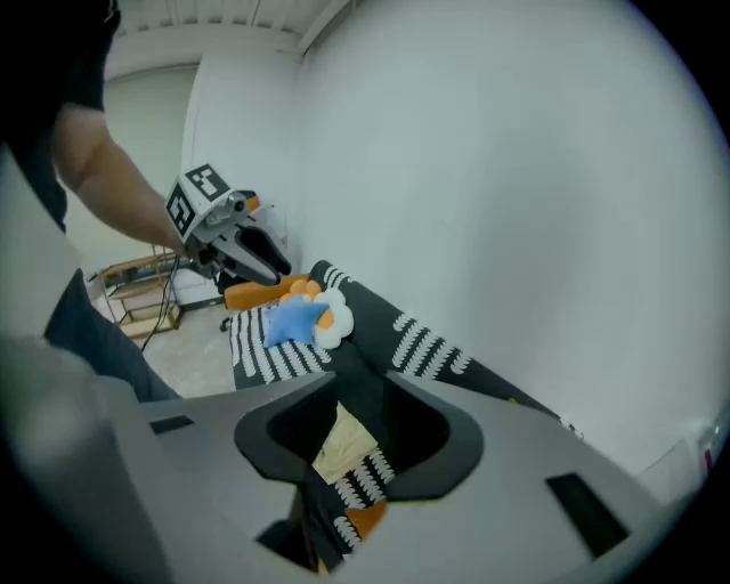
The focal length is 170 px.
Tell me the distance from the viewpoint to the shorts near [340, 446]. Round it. It's roughly 42 cm from the lens.
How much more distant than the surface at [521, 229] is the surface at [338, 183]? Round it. Around 58 cm deeper.
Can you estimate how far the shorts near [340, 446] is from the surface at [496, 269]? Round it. That's roughly 70 cm.
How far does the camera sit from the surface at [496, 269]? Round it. Approximately 41 cm.
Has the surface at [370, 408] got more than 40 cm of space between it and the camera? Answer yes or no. Yes
